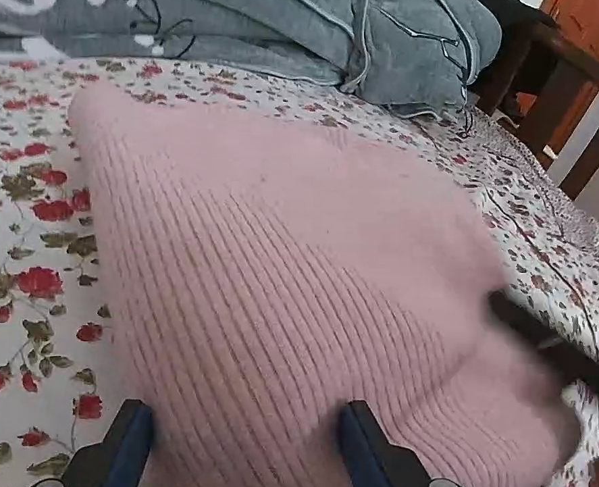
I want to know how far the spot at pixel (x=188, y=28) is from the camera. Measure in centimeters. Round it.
About 43 cm.
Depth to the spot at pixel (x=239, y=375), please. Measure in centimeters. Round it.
About 11 cm.
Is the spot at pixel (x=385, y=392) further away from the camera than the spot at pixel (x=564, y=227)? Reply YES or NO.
NO.
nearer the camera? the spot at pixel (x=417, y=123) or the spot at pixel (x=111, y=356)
The spot at pixel (x=111, y=356).
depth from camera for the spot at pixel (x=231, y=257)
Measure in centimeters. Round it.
About 13 cm.
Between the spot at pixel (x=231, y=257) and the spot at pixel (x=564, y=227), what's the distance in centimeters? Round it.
About 60 cm.
